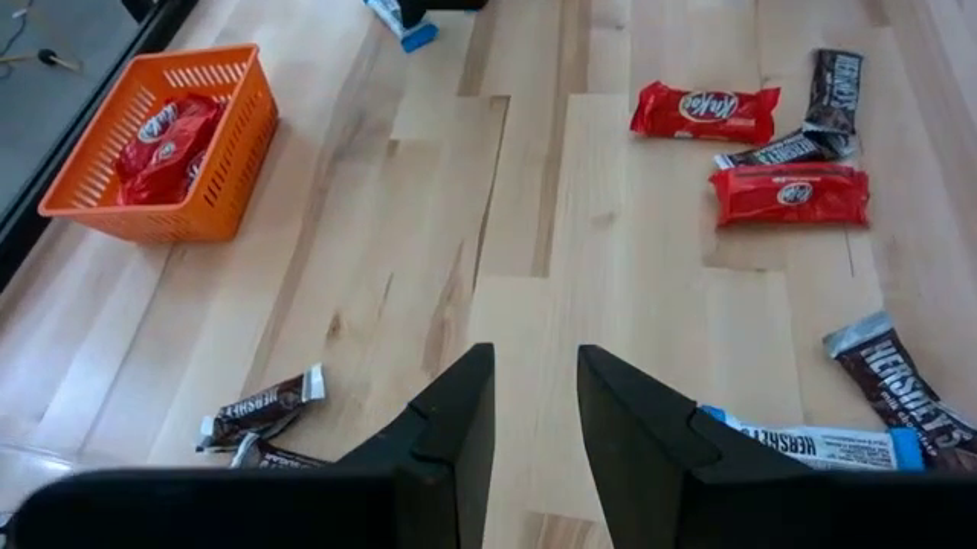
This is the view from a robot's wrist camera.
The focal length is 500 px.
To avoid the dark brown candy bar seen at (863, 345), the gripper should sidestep left.
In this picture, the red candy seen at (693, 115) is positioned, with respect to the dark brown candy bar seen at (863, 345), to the left.
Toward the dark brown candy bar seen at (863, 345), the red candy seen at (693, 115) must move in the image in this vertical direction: down.
